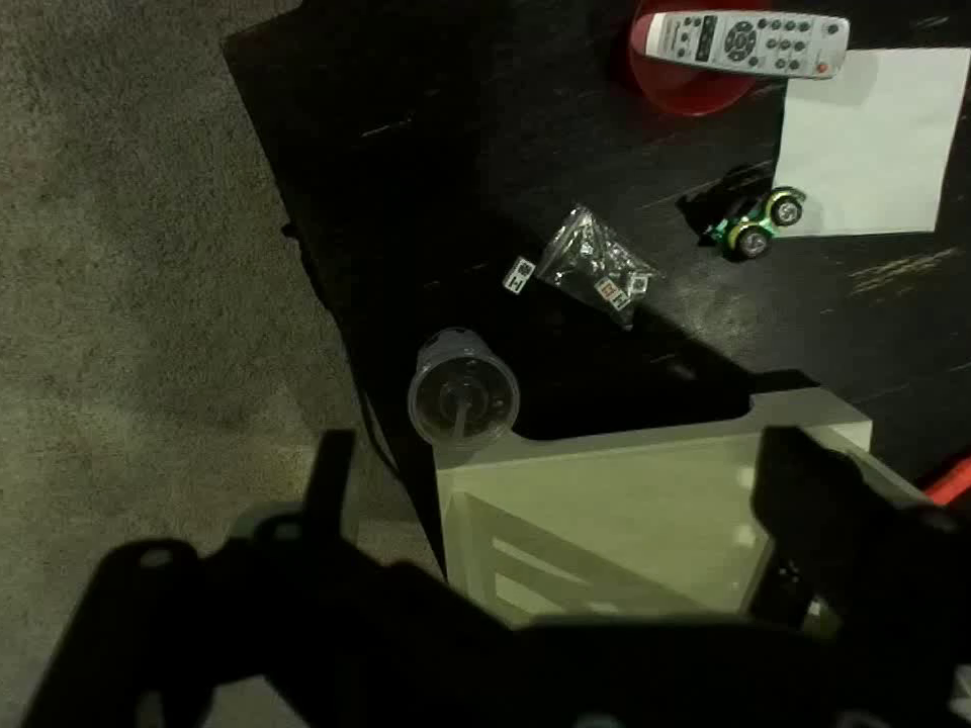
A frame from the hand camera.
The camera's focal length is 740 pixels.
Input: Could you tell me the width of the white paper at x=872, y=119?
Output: 16.4 centimetres.
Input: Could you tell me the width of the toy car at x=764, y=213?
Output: 4.8 centimetres.
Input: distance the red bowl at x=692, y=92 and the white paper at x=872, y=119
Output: 18.4 centimetres.
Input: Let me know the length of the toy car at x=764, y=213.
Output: 7.7 centimetres.
